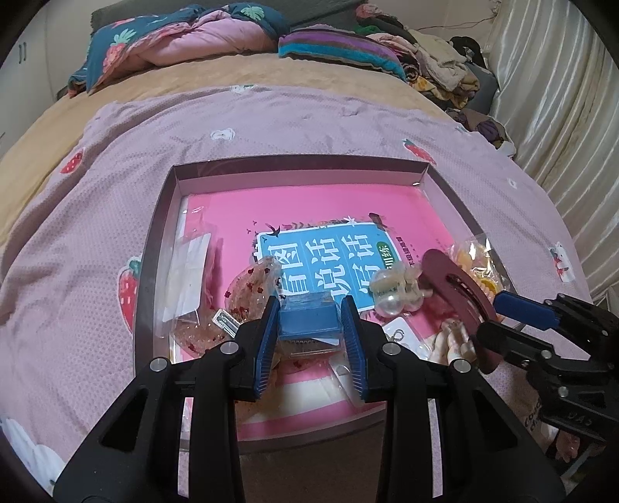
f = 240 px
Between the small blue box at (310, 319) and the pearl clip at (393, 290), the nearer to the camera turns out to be the small blue box.
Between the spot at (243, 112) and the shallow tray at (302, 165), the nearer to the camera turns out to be the shallow tray at (302, 165).
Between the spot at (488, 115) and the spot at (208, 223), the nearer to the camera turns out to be the spot at (208, 223).
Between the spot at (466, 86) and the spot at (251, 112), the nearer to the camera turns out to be the spot at (251, 112).
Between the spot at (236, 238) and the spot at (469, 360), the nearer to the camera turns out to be the spot at (469, 360).
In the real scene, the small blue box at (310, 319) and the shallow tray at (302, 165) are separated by 18 cm, point to point.
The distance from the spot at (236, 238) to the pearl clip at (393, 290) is 13 cm.
